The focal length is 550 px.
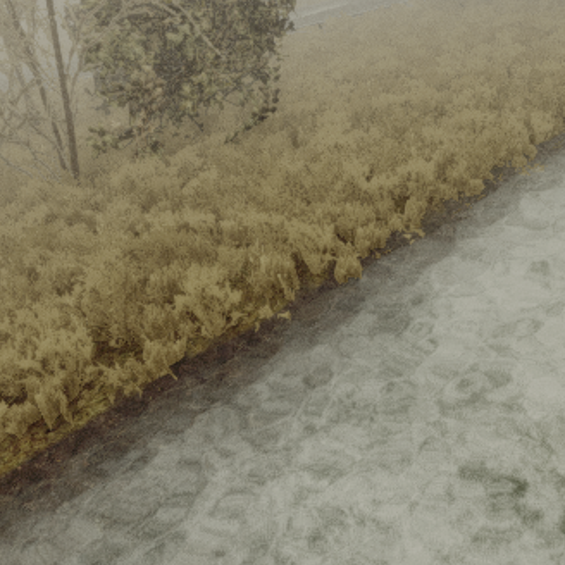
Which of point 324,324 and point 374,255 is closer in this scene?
point 324,324

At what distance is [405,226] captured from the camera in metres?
6.74

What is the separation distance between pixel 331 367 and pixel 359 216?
6.87 feet

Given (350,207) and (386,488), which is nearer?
(386,488)

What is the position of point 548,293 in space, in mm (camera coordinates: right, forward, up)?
(2691, 5435, -97)

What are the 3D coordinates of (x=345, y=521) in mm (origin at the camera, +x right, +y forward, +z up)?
(449, 4059, -1554)

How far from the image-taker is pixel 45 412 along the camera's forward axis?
5078 millimetres

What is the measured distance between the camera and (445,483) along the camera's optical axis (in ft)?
13.5

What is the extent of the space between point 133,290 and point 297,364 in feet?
6.28

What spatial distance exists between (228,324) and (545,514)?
3.06 meters

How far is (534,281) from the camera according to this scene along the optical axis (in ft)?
18.4

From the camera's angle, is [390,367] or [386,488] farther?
[390,367]

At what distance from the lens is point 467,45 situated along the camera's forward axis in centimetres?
1338

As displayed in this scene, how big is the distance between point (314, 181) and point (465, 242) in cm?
213

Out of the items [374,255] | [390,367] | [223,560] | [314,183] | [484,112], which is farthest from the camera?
[484,112]

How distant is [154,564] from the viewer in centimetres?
406

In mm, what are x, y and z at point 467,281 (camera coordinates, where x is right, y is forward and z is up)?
(1969, 5766, 33)

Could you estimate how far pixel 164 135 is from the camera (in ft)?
31.7

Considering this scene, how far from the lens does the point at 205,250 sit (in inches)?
280

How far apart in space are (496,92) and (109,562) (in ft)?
30.0

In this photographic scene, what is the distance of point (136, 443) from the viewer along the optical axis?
190 inches

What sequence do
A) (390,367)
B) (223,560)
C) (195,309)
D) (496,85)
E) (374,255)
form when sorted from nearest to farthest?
(223,560) < (390,367) < (195,309) < (374,255) < (496,85)

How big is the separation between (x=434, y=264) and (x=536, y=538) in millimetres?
2962
